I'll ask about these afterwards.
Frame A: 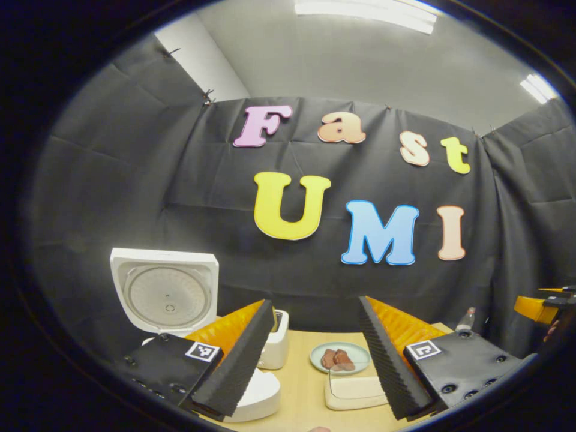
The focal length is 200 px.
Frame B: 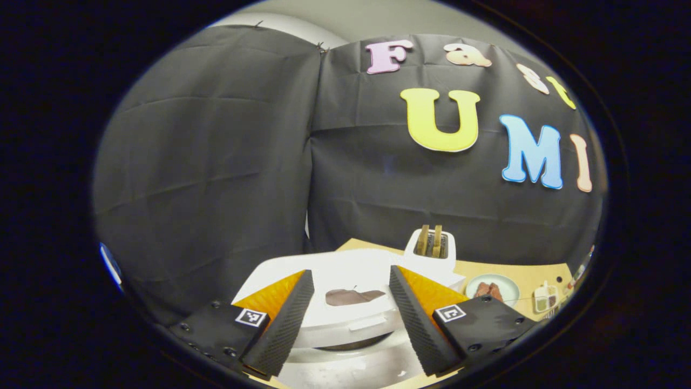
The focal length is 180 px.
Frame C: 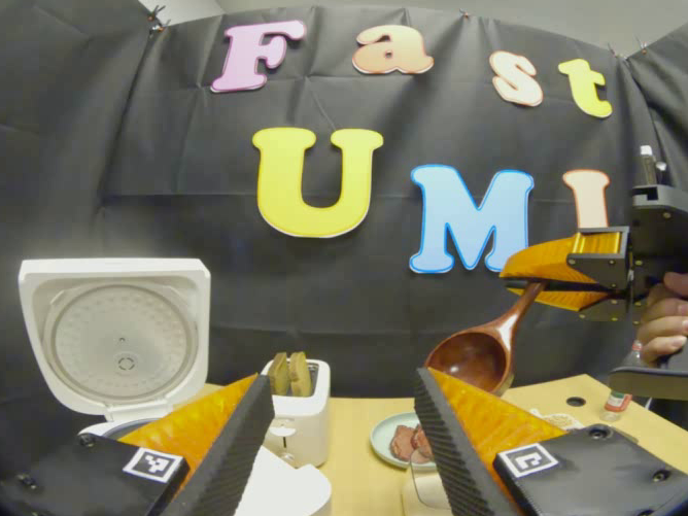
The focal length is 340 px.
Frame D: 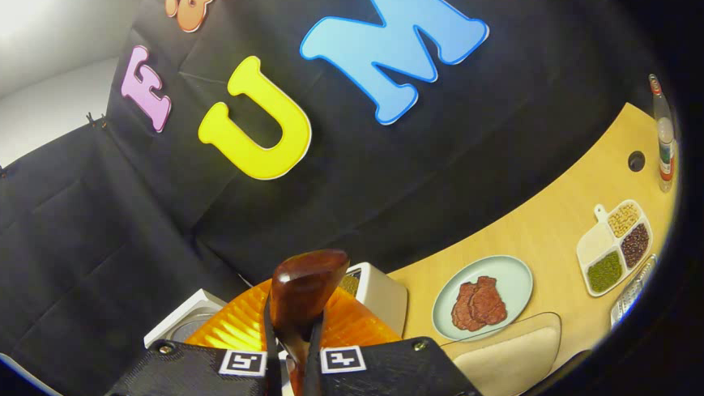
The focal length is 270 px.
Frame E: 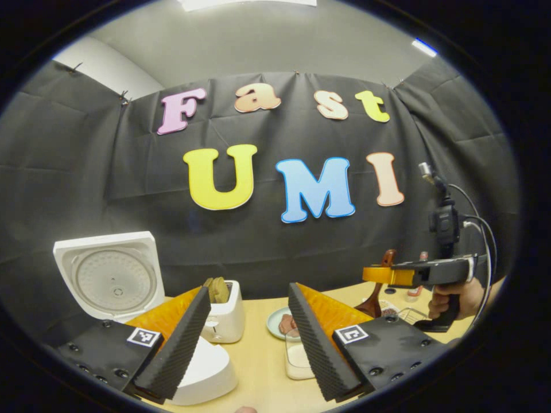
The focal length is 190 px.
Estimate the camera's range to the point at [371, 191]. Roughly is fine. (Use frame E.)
87cm
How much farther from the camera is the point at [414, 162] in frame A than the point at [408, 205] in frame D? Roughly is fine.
21cm
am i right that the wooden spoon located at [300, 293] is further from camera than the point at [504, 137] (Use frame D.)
no
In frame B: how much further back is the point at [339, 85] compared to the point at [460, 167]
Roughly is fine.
21cm
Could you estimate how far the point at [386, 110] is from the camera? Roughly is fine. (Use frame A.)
89cm
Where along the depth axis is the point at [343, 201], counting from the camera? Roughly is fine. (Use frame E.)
87cm
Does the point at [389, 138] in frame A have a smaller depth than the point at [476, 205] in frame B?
no
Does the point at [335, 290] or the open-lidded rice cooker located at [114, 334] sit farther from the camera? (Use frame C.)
the point at [335, 290]
